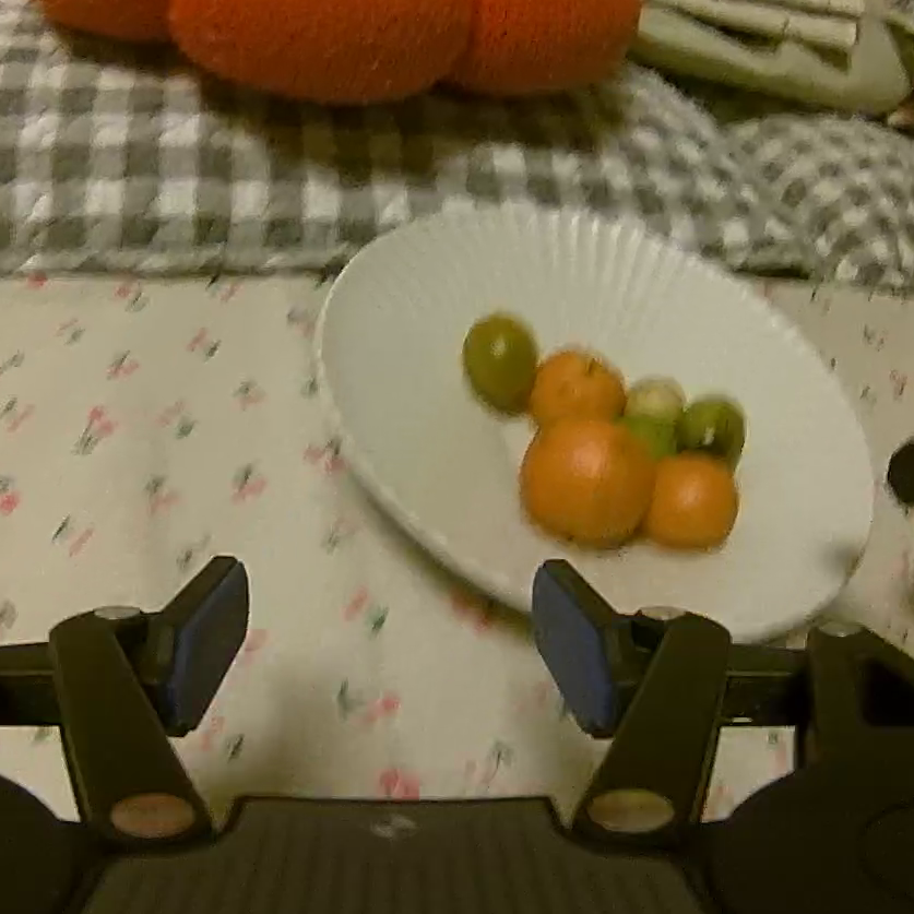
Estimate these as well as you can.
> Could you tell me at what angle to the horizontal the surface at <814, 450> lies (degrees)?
31 degrees
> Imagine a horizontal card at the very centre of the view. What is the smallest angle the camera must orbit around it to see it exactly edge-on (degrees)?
48 degrees
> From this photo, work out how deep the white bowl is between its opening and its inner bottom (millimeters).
36 millimeters
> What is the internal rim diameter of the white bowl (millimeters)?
203 millimeters
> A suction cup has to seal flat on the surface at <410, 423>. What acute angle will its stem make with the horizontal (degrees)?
61 degrees
